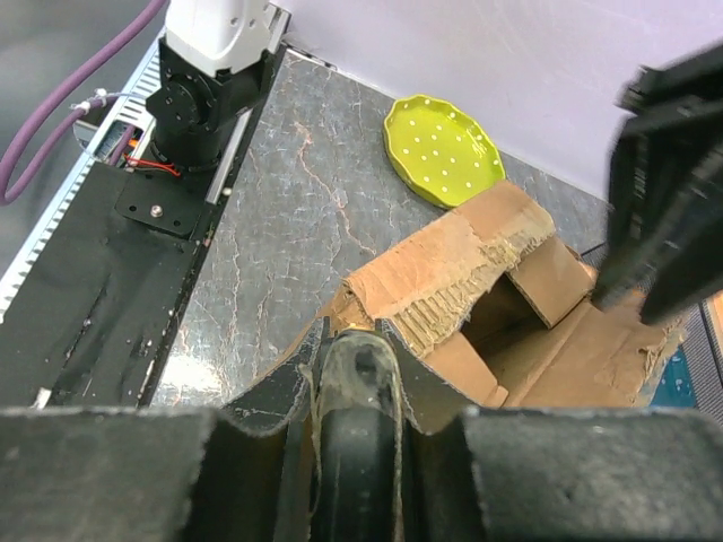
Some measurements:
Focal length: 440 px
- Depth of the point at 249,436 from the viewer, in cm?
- Roughly 4.0 centimetres from the viewpoint.
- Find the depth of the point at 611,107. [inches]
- That's 27.4 inches.
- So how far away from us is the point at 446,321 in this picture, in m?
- 0.230 metres from the camera.
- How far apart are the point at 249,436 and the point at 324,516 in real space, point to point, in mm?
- Straight line: 38 millimetres.
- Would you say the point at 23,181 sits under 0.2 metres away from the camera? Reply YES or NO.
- NO
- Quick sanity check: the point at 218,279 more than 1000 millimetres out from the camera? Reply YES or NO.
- NO
